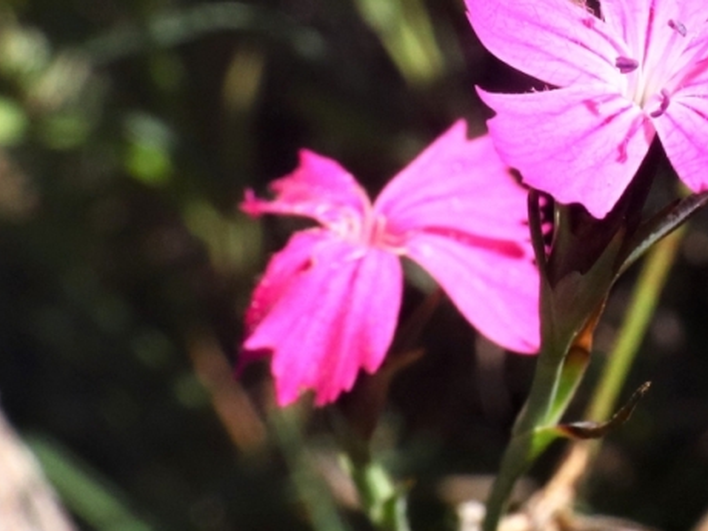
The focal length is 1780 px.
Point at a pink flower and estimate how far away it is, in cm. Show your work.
Pixel: (362, 263)
Edge pixels: (248, 325), (525, 202)
Apparent size = sqrt((525 - 248)^2 + (325 - 202)^2) = 303 px
Physical size: about 2.2 cm
Depth = focal length * physical size / apparent size = 1780 * 2.2 / 303 = 12.9 cm
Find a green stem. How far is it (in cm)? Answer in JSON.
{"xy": [519, 457], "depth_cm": 12.7}
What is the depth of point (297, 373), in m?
0.125
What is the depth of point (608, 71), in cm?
12.2
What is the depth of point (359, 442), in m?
0.132
